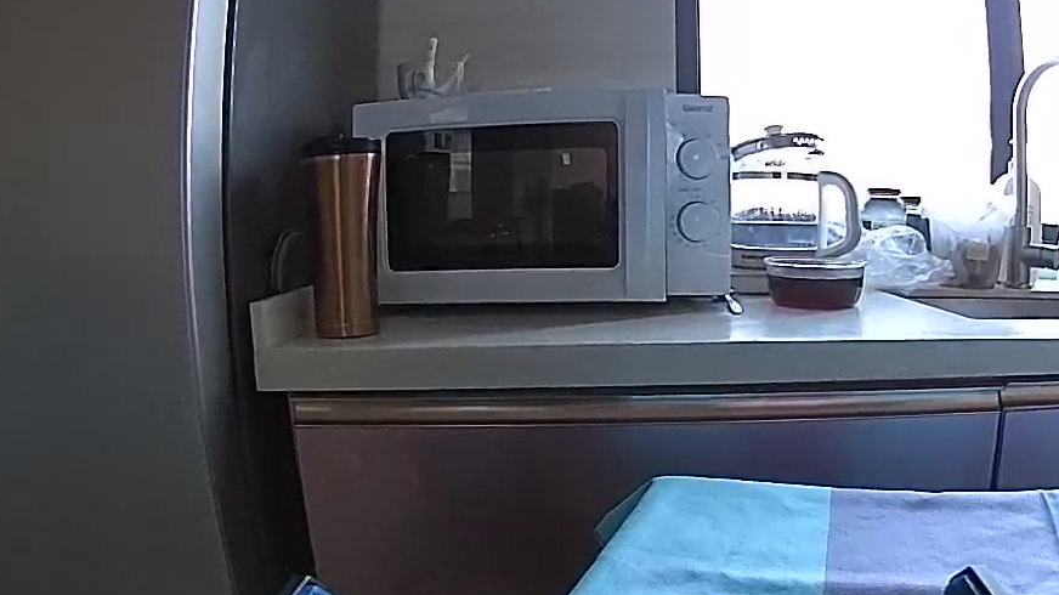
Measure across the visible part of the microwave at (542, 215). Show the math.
True span ≈ 24.5 cm
Edges: (541, 89), (543, 301)
Span in pixels = √((543 − 541)² + (301 − 89)²) = 212 px
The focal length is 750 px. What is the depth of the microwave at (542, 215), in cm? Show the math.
Distance from the camera = focal length × true span / span in pixels = 750 × 24.5 / 212 = 86.7 cm
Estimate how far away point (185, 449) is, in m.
0.57
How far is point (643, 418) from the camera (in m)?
0.69
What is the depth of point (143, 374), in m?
0.56
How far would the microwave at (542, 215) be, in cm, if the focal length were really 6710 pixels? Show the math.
Distance from the camera = focal length × true span / span in pixels = 6710 × 24.5 / 212 = 775.4 cm
